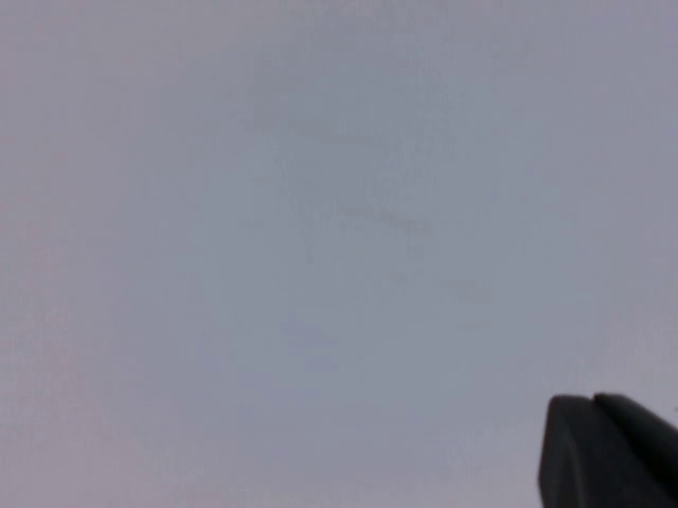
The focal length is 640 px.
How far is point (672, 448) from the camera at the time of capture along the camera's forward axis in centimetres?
9.2

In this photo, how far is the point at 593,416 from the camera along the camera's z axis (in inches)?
4.03

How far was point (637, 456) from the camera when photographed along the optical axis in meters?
0.092

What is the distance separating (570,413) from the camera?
0.343ft

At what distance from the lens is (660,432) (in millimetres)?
98

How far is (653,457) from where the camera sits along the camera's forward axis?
0.092m

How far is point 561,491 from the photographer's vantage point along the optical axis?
3.97 inches

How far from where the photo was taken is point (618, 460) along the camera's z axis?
89 millimetres

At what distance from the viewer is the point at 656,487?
8.5 centimetres
